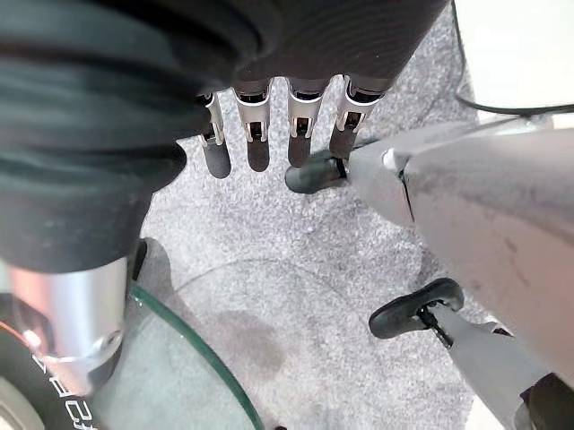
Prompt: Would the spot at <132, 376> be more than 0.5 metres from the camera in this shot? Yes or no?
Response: no

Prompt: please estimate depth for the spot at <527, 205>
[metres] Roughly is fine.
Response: about 0.10 metres

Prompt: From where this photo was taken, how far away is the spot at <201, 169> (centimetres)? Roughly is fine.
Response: about 58 centimetres

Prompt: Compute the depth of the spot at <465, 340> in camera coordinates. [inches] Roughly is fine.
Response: about 17 inches

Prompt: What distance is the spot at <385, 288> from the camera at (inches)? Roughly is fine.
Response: about 24 inches

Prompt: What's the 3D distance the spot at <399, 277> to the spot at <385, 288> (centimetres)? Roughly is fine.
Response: about 4 centimetres

